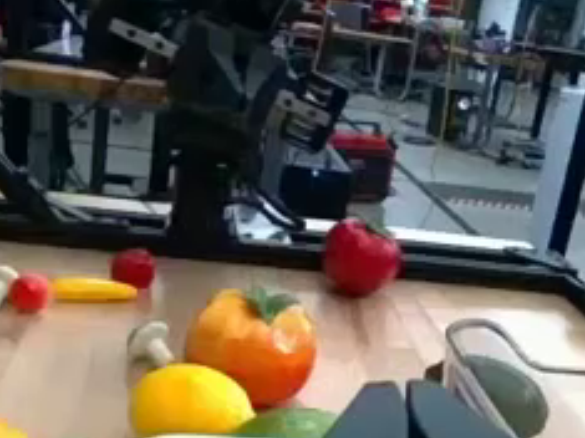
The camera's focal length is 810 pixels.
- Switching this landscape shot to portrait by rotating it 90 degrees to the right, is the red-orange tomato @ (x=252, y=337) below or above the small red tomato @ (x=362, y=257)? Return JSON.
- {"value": "above"}
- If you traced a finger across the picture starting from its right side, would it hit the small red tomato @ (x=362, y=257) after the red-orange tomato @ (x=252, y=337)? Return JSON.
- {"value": "no"}
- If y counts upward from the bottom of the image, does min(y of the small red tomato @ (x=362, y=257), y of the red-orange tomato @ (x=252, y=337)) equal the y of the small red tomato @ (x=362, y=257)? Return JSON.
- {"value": "no"}
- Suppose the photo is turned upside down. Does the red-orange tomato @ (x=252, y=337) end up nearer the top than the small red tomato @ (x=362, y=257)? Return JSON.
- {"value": "yes"}
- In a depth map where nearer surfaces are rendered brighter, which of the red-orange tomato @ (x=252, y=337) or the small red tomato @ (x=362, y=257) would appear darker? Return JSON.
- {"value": "the small red tomato"}
